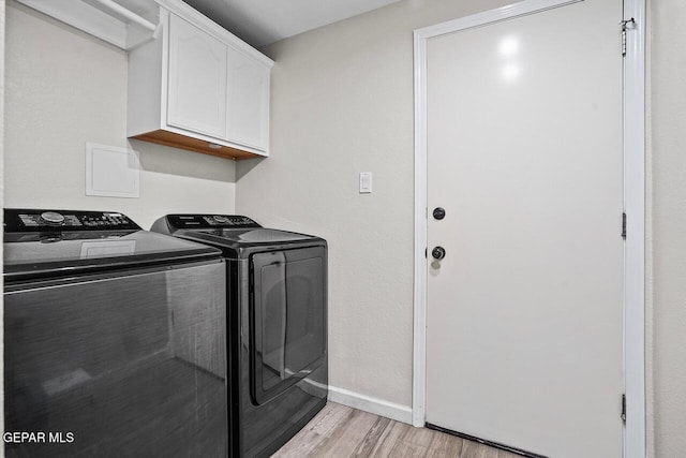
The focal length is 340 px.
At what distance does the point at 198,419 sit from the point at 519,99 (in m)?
1.98

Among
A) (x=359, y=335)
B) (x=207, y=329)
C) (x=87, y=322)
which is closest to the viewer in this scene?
(x=87, y=322)

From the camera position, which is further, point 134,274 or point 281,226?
point 281,226

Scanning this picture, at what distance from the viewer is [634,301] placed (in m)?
1.42

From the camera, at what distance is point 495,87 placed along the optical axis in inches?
65.6

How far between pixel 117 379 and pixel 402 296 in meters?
1.36

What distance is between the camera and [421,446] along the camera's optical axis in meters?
1.67

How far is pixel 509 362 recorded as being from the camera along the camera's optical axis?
165cm

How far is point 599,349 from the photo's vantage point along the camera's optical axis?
1476 millimetres

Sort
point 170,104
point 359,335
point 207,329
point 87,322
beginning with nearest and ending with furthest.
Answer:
point 87,322 → point 207,329 → point 170,104 → point 359,335

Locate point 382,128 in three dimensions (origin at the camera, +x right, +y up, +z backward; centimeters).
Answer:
(23, 59, -196)

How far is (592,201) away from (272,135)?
6.20ft

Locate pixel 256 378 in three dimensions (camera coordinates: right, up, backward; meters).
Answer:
(-0.40, -0.68, -1.54)

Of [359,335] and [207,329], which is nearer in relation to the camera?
[207,329]

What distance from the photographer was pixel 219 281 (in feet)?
4.60

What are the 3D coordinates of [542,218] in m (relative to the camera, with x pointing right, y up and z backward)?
(0.94, 0.05, -1.58)

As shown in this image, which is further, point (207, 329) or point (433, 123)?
point (433, 123)

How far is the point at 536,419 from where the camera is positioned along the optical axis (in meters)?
1.59

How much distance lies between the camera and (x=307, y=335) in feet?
6.27

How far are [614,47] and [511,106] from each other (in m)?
0.43

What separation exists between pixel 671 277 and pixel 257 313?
1.71 m

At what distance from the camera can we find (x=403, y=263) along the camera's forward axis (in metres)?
1.91

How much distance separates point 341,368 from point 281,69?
2034mm
